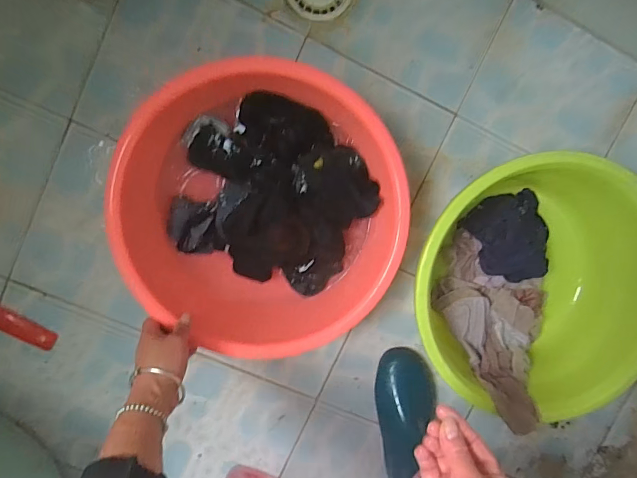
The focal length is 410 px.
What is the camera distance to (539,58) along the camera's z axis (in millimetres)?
617

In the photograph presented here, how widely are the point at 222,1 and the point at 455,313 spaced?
0.567 metres

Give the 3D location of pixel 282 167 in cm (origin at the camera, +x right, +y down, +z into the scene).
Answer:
(-4.8, -9.6, 55.2)

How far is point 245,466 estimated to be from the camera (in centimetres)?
66.5

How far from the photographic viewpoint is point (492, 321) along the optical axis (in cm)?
62.4

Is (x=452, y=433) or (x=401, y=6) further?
(x=401, y=6)

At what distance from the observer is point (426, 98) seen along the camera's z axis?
605 millimetres

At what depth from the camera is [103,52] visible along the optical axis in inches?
22.11

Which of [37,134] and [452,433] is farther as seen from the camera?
[37,134]

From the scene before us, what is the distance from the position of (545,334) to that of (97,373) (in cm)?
69.7

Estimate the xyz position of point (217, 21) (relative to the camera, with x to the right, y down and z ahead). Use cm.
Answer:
(-14.2, -30.5, 57.5)

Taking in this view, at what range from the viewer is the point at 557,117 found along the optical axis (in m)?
0.641

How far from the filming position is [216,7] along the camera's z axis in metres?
0.572

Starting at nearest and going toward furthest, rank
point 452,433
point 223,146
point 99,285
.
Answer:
point 452,433 < point 223,146 < point 99,285

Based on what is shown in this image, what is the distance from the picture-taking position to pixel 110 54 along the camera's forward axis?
56.4cm

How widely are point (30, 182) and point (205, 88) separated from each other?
305 mm

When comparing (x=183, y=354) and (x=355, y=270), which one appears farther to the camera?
(x=355, y=270)

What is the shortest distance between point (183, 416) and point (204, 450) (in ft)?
0.226

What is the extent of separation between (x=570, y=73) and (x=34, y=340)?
0.900m

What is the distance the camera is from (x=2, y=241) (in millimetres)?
580

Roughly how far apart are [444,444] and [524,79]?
21.13 inches

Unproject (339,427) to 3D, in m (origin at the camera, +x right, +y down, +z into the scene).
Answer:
(0.034, 0.308, 0.669)

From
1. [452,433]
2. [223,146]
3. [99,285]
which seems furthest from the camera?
[99,285]
